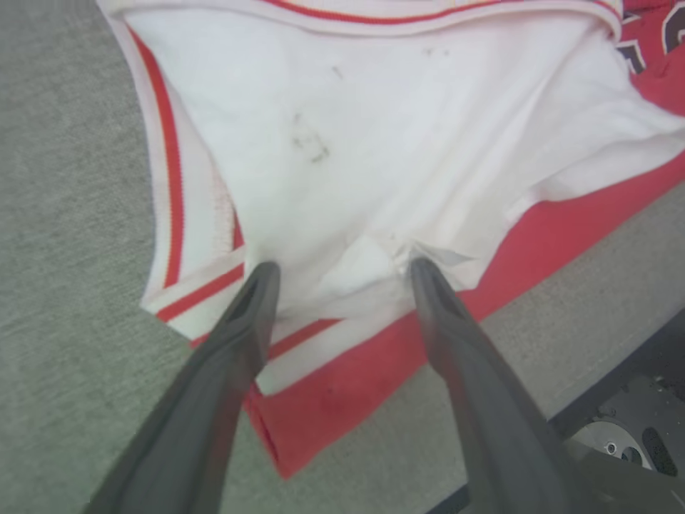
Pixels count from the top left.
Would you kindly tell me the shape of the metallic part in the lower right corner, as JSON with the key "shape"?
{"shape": "round"}
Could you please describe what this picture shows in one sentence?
Two dark gripper fingers are positioned over a crumpled white and red garment with striped trim, which lies on a grey surface.
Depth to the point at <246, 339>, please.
8.0 centimeters
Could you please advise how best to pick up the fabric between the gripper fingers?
Pinch a raised fold and lift gently.
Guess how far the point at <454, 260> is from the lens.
11.2 centimeters
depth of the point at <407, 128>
10.8 centimeters
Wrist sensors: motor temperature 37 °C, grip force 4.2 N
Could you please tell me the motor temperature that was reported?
37 °C
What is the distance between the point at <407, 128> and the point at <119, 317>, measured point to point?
10.1 centimeters
